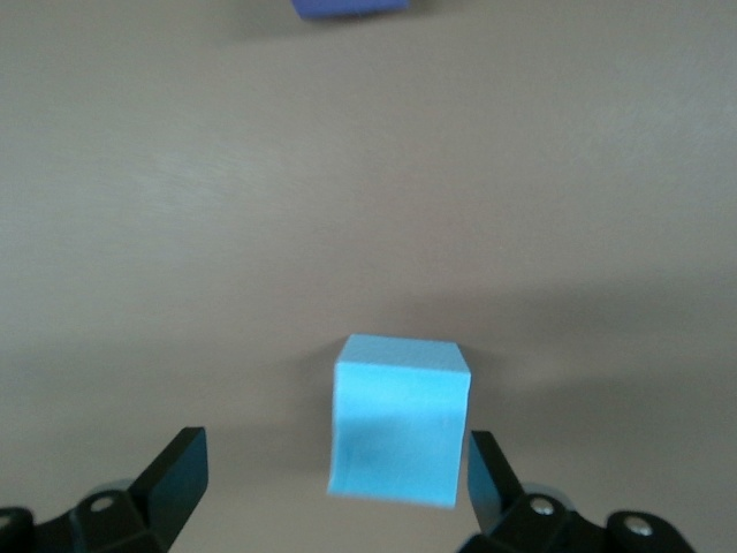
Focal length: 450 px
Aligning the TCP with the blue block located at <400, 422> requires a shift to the right.
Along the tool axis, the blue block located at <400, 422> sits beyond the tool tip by 2.6 cm.
